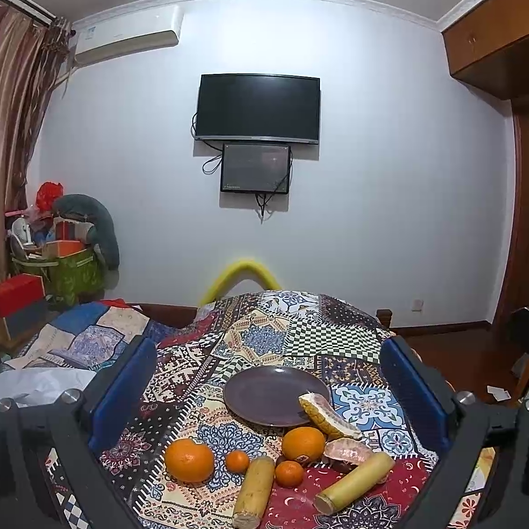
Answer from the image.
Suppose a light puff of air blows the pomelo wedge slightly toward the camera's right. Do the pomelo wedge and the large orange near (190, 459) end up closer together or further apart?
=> further apart
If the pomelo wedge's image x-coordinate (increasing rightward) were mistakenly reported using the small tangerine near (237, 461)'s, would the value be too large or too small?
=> too small
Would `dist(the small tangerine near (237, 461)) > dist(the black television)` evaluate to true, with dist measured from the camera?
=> no
